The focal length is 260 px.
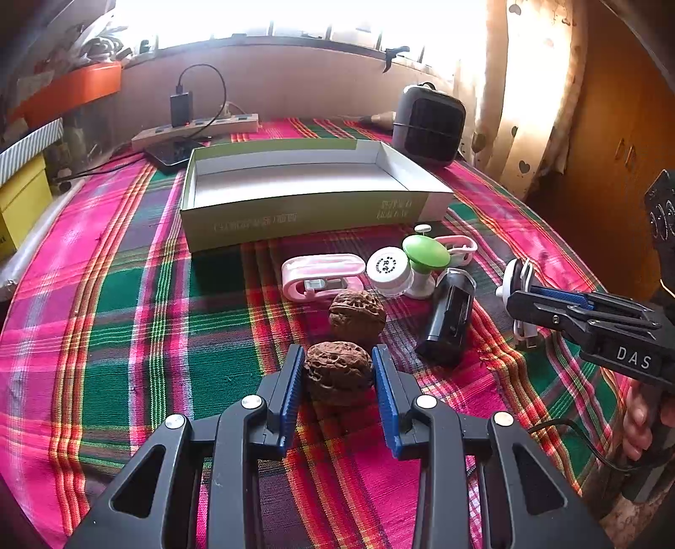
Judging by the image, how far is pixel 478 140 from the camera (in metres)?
0.475

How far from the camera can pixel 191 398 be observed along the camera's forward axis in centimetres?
10.3

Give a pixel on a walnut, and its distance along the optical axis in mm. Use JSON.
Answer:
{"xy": [339, 371], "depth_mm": 101}

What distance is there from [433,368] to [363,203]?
13.3 cm

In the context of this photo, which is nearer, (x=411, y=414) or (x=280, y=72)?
(x=411, y=414)

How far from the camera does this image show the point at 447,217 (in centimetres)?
26.4

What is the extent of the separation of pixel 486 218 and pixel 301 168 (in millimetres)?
239

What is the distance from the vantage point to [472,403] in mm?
119

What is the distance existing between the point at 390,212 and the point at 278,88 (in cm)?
51.2

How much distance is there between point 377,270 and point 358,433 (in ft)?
0.311

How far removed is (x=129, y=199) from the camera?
8.18 inches

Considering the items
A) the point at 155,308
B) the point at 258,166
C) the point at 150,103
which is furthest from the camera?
the point at 150,103

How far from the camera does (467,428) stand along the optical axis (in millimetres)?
67

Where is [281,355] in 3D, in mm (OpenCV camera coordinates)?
(-29, 35, 128)

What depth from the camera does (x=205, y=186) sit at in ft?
0.764

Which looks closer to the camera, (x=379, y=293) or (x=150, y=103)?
(x=379, y=293)

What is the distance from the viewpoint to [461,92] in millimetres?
471

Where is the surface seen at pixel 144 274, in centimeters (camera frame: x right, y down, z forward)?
(-13.7, -0.9, 14.7)
